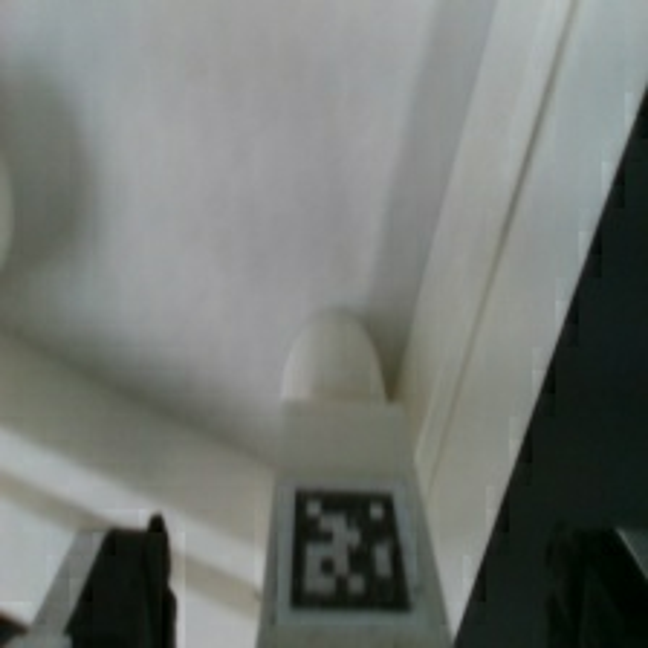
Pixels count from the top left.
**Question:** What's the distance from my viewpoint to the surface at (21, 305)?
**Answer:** Depth: 127 millimetres.

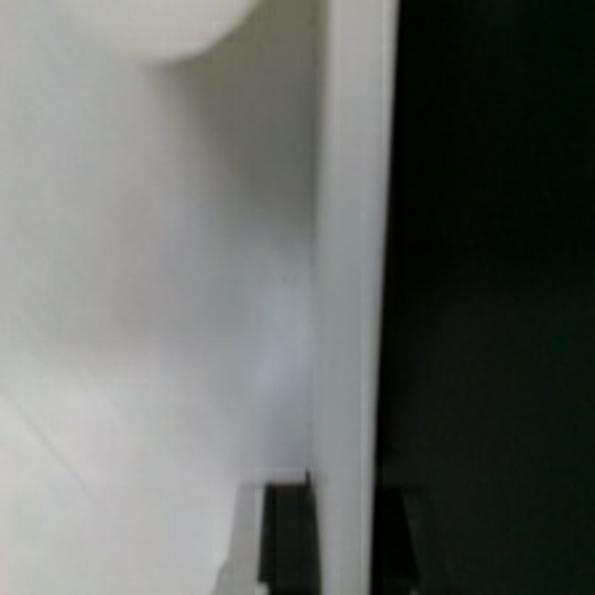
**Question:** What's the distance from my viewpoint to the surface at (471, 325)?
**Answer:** Depth: 103 millimetres.

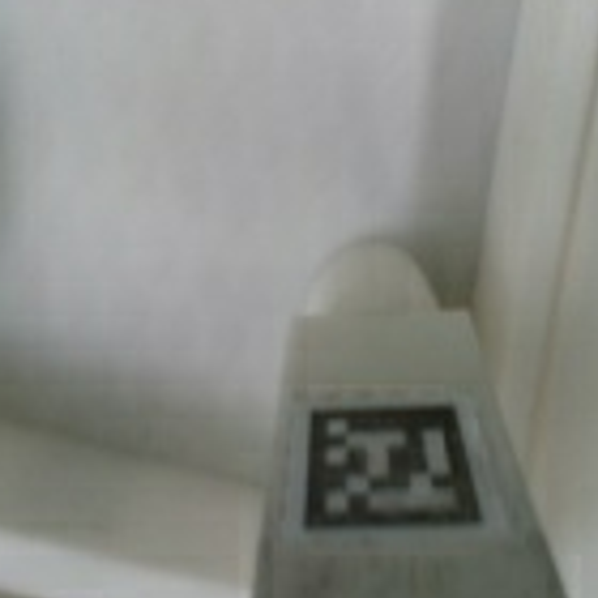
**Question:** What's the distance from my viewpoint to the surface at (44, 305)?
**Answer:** Depth: 134 millimetres.

